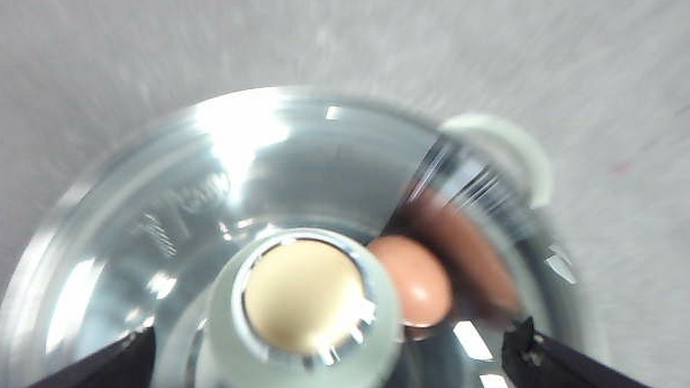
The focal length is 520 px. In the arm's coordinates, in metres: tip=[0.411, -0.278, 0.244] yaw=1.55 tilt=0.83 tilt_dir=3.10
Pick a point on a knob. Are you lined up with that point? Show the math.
Knob: at (303, 302)
Going straight down, the gripper lands at: (329, 383)
Error right in the image ≈ -0.008 m
Error up in the image ≈ 0.023 m
Image right, in the arm's axes = (cos(yaw), sin(yaw)) = (cos(1.55), sin(1.55)) = (0.021, 1.000)
Image up, in the arm's axes = (-sin(yaw), cos(yaw)) = (-1.000, 0.021)
Move = error right × image right + error up × image up = -0.008 × (0.021, 1.000) + 0.023 × (-1.000, 0.021) = (-0.023, -0.008) m
New position = tip + move = (0.411, -0.278) + (-0.023, -0.008) = (0.388, -0.286) m
Length of the move = √((-0.023)² + (-0.008)²) = 0.024 m
Lined up (within 0.02 m)? 0.024 ≥ 0.02, so no
